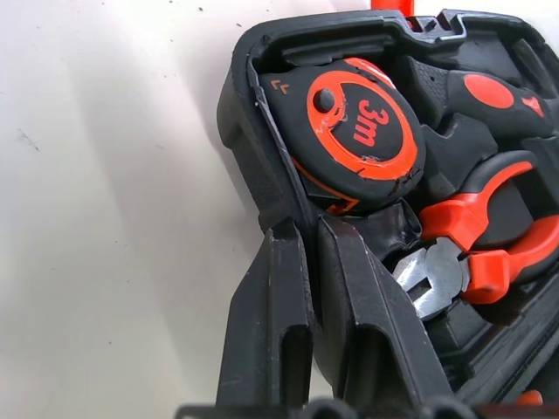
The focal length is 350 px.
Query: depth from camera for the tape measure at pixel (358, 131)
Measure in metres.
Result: 0.111 m or so.
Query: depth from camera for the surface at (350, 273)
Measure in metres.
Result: 0.069 m or so.
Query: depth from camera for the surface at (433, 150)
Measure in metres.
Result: 0.135 m or so.
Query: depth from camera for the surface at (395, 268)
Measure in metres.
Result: 0.113 m or so.
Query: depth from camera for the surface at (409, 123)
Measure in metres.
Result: 0.124 m or so.
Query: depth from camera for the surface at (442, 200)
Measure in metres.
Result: 0.134 m or so.
